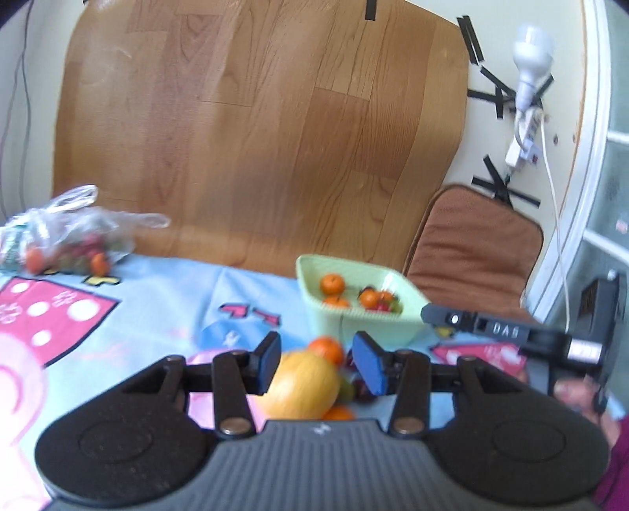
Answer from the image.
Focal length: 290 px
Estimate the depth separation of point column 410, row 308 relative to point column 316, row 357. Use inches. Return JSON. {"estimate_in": 7.5}
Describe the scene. A black gripper faces a table covered with a colourful patterned cloth, with a light green basket and assorted fruit on it. A clear plastic bag of fruit sits to the left, and a brown chair back is behind the table. At the right, part of a person's hand is visible near another black device, below a light bulb mounted on the wall.
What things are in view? Fruit, a basket, a plastic bag, a tablecloth, a chair, a light bulb, black tape and gripper jaws.
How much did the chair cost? The photo can't tell us what the chair cost.
